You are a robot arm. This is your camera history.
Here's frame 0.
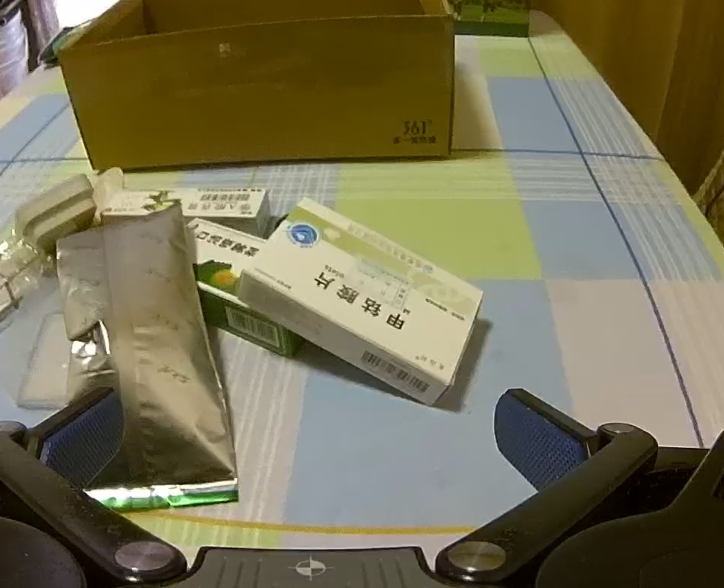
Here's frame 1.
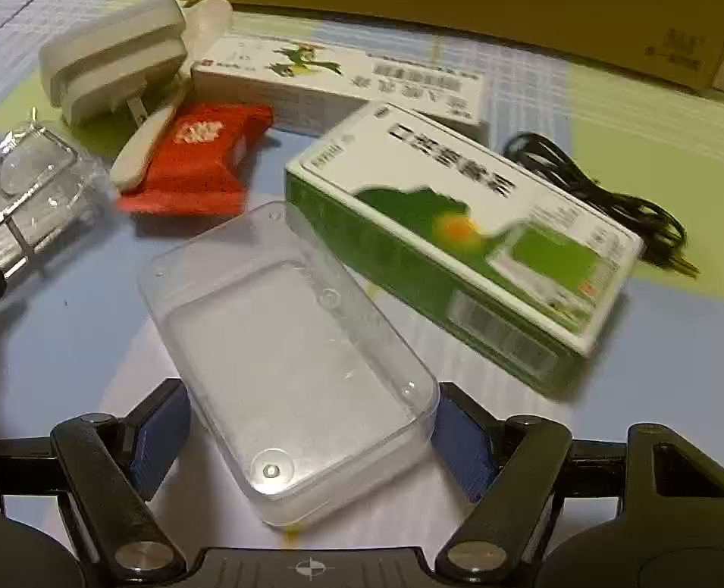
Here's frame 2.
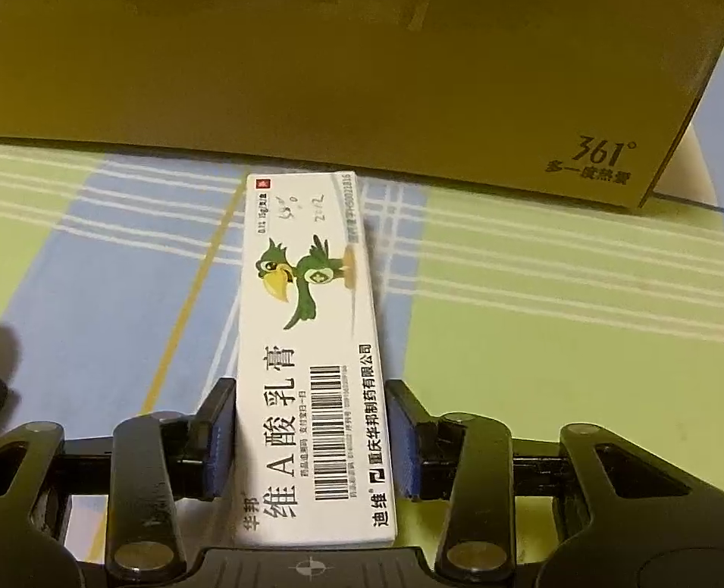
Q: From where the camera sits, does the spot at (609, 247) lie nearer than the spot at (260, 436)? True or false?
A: False
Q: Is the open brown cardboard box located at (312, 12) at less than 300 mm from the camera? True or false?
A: True
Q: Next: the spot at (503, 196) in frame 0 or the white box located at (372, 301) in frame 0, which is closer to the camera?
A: The white box located at (372, 301) in frame 0
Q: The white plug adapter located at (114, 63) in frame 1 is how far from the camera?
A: 195 mm
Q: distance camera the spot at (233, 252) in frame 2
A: 206 mm
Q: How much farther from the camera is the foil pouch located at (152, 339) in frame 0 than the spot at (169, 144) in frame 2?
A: 43 mm
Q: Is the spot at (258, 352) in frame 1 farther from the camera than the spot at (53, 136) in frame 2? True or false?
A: False
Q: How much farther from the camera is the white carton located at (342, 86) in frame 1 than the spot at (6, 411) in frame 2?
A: 62 mm
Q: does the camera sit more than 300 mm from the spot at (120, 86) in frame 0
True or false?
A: True
